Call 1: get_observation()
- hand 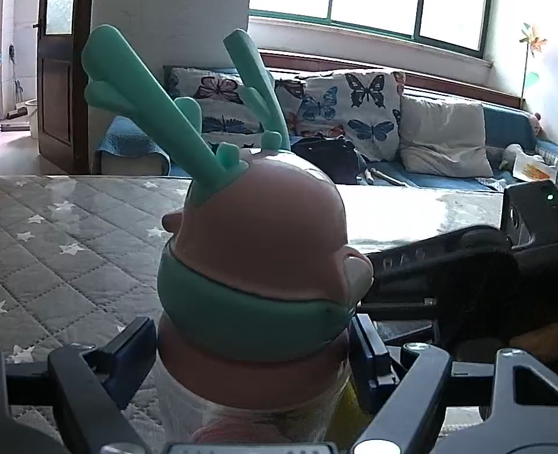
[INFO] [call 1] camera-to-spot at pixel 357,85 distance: 6.7 feet
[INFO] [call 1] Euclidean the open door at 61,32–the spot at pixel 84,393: 8.8 feet
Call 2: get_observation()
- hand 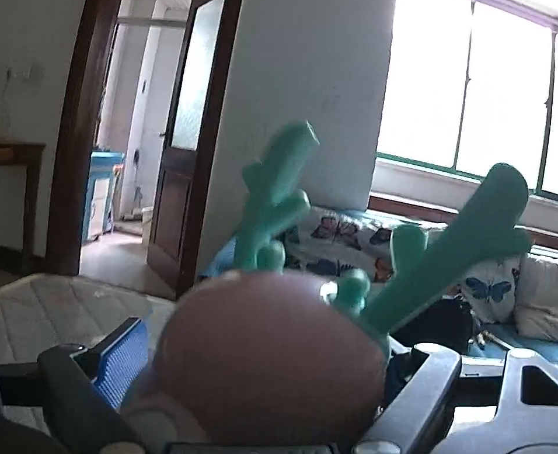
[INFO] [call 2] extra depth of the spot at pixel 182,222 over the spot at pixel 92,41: 1.3 feet
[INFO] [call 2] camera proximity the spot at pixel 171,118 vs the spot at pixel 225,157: the spot at pixel 225,157
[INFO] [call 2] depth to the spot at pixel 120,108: 11.2 feet
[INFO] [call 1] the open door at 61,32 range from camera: 7.0 feet
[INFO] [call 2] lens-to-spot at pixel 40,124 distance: 6.8 feet
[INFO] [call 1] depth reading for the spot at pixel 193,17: 6.3 feet
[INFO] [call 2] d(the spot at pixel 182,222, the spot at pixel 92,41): 3.8 feet
